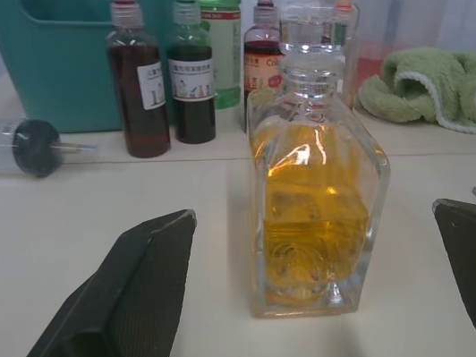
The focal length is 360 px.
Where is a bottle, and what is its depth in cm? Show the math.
Position in the image: (133, 55)
Endpoints: (110, 67), (160, 59)
Apparent span = sqrt((160 - 110)^2 + (67 - 59)^2) = 51 px
True span ≈ 3.6 cm
Distance = focal length * true span / apparent span = 360 * 3.6 / 51 = 25.4 cm
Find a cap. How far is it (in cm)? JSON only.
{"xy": [125, 10], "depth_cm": 25.1}
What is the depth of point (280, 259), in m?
0.155
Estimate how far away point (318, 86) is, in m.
0.151
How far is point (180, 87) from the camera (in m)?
0.296
